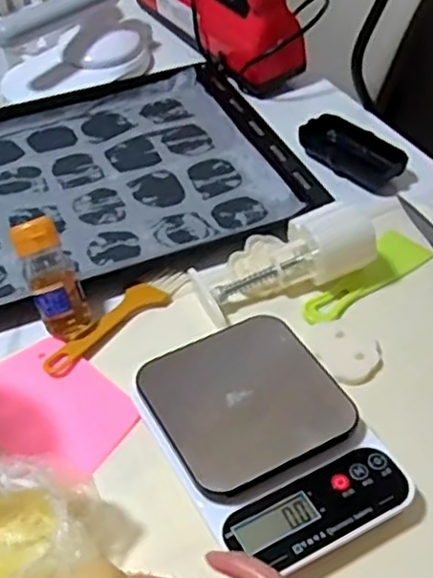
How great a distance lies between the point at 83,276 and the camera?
0.596 meters

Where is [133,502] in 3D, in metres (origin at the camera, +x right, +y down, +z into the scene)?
(-0.057, 0.145, 0.447)

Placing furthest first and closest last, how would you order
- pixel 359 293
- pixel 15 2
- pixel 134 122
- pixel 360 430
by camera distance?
pixel 15 2
pixel 134 122
pixel 359 293
pixel 360 430

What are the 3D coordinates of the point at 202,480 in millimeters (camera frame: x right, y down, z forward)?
(-9, 120, 417)

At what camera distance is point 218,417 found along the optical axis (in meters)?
0.452

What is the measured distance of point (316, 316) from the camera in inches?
21.87

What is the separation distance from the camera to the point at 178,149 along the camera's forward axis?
0.735 m

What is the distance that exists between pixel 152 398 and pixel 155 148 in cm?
35.1

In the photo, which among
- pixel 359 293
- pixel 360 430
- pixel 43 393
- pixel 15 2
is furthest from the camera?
pixel 15 2

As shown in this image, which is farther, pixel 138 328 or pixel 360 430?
pixel 138 328

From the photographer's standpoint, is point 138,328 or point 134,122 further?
point 134,122

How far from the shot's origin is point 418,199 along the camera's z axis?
66.9cm

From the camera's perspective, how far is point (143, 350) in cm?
53.9

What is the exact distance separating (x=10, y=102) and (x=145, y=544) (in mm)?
557

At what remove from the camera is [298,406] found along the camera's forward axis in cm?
45.7

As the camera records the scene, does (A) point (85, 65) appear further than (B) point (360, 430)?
Yes

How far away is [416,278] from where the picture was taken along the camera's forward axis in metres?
0.592

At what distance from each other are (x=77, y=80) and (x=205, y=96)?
14.8 centimetres

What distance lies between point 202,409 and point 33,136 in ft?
1.384

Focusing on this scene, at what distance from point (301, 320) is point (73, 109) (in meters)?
0.397

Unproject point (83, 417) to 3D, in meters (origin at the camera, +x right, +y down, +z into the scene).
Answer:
(-0.098, 0.095, 0.494)

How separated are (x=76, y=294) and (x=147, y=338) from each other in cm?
6.5

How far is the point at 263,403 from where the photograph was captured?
1.510 ft
